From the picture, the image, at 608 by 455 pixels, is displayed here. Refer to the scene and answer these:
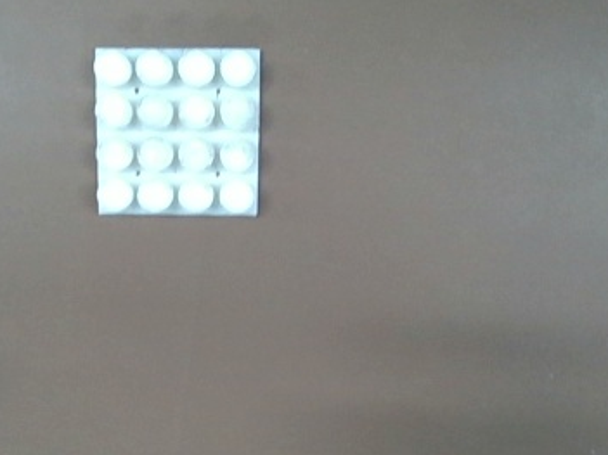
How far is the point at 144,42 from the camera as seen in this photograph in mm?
521

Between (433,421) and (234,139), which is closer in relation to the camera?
(234,139)

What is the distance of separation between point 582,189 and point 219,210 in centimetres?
28.4

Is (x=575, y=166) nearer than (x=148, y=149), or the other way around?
(x=148, y=149)

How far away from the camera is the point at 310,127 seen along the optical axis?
53.6cm

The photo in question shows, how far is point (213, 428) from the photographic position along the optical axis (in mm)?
549

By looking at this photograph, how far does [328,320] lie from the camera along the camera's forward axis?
1.800ft

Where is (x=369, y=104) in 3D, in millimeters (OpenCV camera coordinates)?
(49, -94, 538)

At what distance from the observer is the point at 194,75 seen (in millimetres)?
510

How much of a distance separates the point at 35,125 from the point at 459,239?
34.8cm

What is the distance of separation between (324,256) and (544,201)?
0.579 feet

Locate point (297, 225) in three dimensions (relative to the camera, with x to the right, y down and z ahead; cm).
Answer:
(-0.7, -0.1, 54.1)

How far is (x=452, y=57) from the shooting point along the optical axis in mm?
540

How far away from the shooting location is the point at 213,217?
53.6 centimetres

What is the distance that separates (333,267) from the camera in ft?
1.791

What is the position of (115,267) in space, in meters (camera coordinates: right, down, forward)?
(-0.154, 0.032, 0.532)

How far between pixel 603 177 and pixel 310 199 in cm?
22.7

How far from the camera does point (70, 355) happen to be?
53.5 cm

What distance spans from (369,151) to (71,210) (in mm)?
241

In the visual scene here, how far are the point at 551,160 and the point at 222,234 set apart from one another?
262 millimetres

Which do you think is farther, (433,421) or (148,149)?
(433,421)
